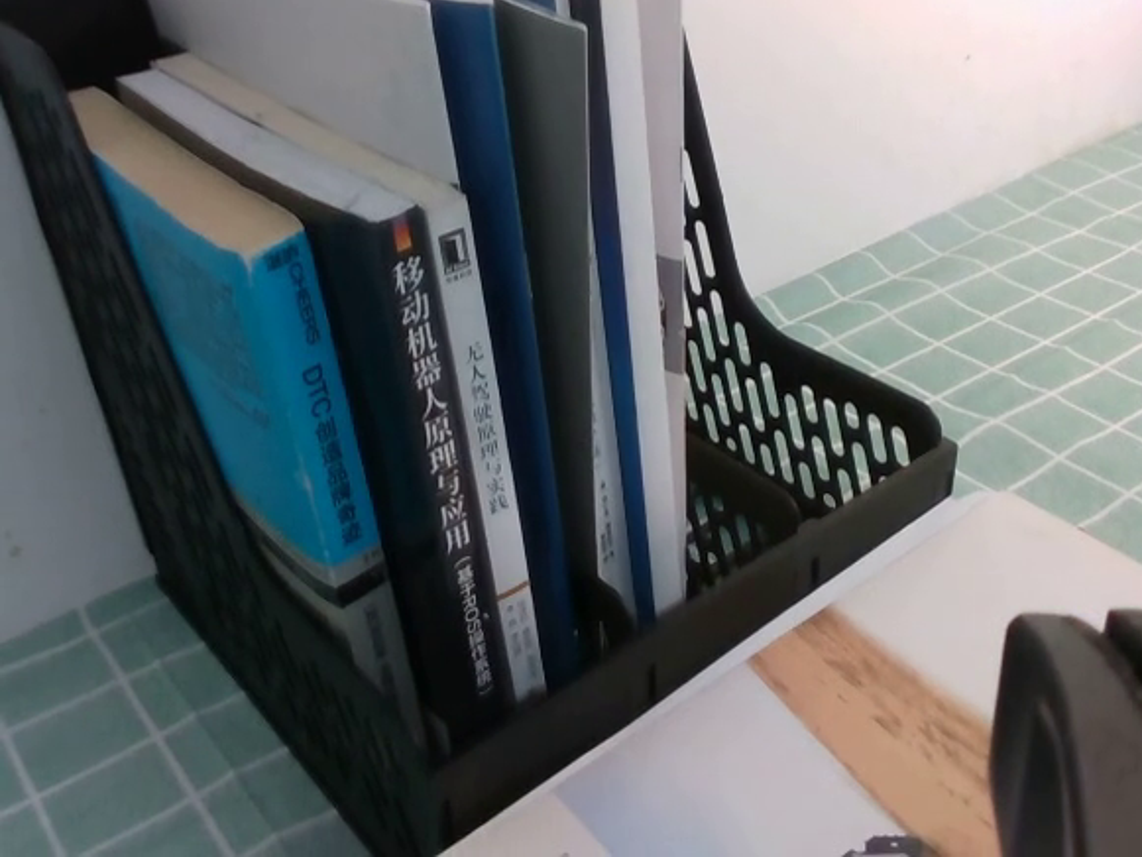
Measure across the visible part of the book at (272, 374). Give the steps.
Physical size ~ 20.6 cm
Edges: (177, 146), (418, 725)
Size in pixels = sqrt((418 - 177)**2 + (725 - 146)**2) = 627 px
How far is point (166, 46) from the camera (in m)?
0.447
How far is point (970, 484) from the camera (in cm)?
62.1
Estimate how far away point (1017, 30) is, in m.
0.885
